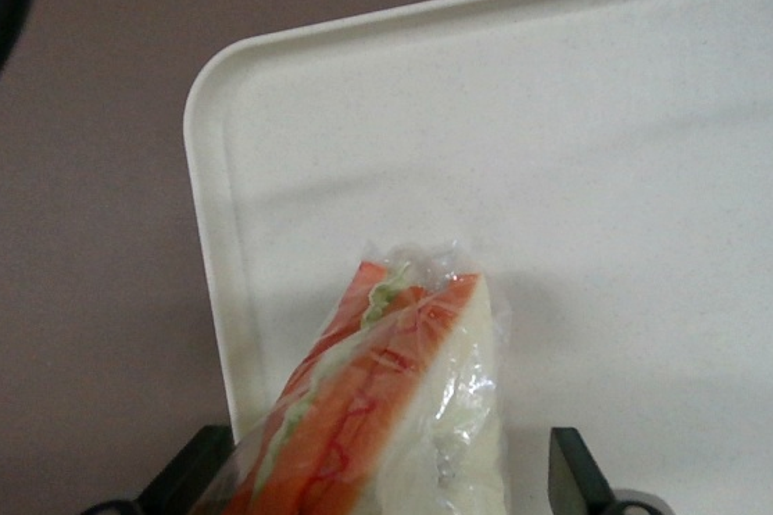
[request] Please report the distance between the fingertips and the sandwich at (392,436).
[reply] 2.5 cm
